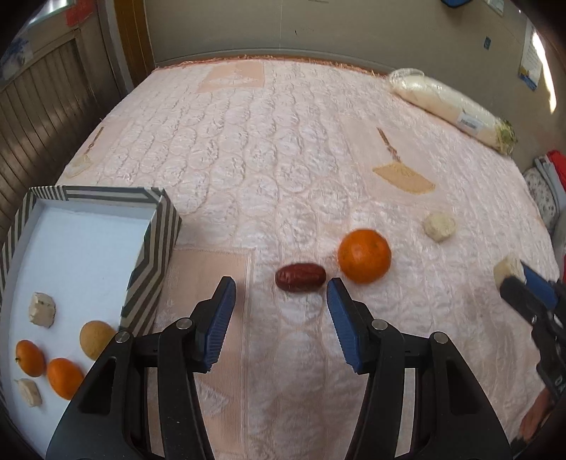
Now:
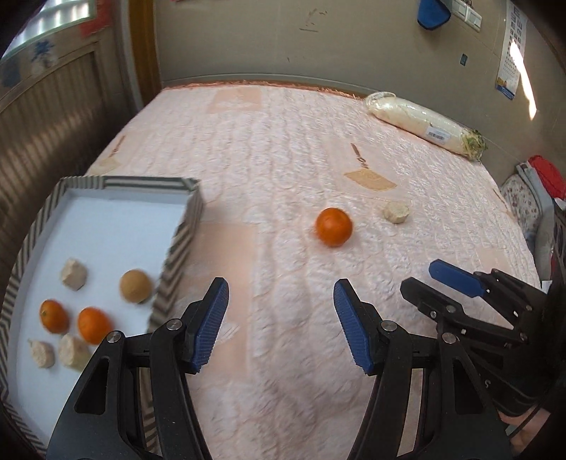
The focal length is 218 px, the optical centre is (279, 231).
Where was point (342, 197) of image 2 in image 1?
[373, 205]
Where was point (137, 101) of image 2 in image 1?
[128, 87]
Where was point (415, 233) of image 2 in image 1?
[459, 254]
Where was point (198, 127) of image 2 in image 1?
[185, 110]
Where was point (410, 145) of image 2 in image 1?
[442, 132]
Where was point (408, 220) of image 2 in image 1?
[451, 237]
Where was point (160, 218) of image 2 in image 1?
[126, 240]
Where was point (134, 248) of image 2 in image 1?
[99, 281]
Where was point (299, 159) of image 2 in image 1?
[312, 148]
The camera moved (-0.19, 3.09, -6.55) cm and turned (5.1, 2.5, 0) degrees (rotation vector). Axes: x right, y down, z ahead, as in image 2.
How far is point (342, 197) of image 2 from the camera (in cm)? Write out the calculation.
In image 1: (373, 205)
Lens distortion: too large to triangulate
Depth ≈ 23.5 cm
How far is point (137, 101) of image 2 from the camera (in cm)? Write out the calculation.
In image 1: (128, 87)
Lens distortion: too large to triangulate
Depth ≈ 46.4 cm
